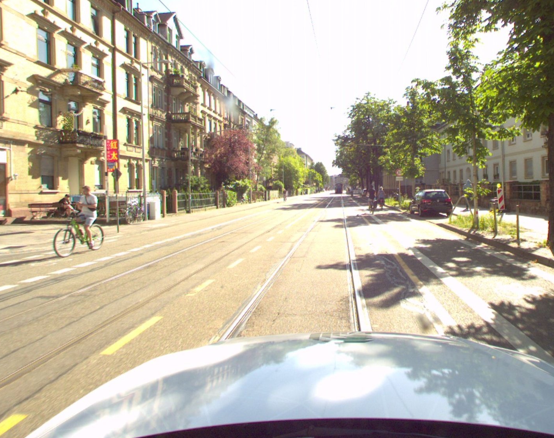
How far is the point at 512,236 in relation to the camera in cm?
951

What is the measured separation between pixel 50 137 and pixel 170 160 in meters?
15.1

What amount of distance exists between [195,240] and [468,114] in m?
10.0

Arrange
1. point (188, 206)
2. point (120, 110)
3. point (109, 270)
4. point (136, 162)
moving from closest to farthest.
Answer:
point (109, 270) → point (188, 206) → point (120, 110) → point (136, 162)

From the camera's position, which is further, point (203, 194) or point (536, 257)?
point (203, 194)

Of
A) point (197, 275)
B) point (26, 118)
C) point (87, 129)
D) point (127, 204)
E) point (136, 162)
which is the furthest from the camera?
point (136, 162)

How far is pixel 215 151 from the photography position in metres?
44.7

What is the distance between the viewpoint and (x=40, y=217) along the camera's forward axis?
21971mm

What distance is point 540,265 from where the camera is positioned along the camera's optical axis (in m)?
6.56

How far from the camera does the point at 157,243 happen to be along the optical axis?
452 inches

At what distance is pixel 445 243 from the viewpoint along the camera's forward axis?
9441 mm

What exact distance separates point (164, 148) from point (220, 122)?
18.3m

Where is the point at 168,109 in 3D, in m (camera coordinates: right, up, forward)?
(-10.36, 10.71, 38.65)

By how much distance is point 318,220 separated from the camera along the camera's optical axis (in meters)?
17.9

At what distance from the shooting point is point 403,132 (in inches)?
973

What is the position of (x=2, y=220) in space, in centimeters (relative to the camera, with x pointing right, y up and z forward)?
(-1319, 6, 2106)

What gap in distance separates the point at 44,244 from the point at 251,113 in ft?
221

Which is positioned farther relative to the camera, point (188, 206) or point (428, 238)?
point (188, 206)

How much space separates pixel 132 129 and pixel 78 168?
22.5ft

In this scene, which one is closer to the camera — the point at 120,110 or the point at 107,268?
the point at 107,268

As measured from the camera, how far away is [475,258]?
7.41m

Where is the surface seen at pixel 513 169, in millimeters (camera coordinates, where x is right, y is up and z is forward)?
(20878, 4218, 30416)

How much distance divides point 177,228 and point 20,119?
40.0 feet
